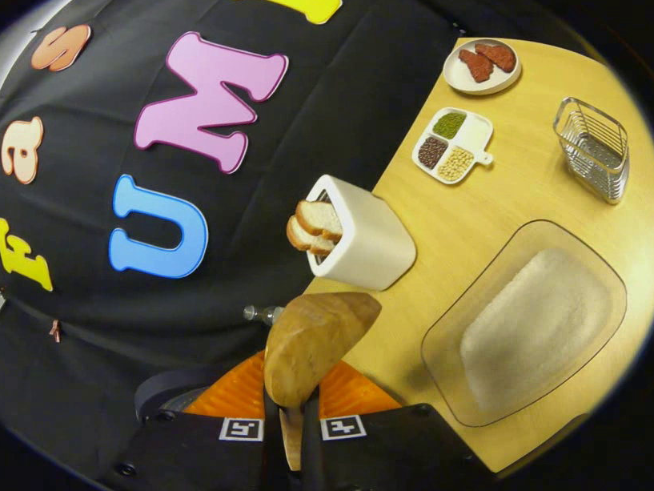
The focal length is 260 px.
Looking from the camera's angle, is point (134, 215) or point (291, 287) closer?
point (134, 215)

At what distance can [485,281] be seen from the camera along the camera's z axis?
1.038 feet

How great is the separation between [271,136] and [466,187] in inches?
17.87

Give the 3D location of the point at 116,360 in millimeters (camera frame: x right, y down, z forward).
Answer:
(-814, 551, 669)

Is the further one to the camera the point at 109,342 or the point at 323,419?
the point at 109,342

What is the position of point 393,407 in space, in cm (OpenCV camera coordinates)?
(2.8, 6.9, 7.7)

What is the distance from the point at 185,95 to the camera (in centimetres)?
43.7

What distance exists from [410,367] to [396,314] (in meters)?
0.12

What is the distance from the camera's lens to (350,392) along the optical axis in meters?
0.09

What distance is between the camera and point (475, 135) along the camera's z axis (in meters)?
0.36

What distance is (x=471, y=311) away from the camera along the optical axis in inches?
12.61

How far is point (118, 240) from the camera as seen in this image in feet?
1.84

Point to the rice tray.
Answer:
(527, 325)

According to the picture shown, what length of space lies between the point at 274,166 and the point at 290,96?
20.8 cm

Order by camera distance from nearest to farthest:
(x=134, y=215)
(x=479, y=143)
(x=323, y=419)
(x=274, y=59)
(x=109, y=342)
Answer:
(x=323, y=419), (x=479, y=143), (x=274, y=59), (x=134, y=215), (x=109, y=342)

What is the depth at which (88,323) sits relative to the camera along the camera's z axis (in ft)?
1.91

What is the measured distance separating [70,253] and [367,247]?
2.824 feet

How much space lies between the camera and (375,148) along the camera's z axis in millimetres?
652
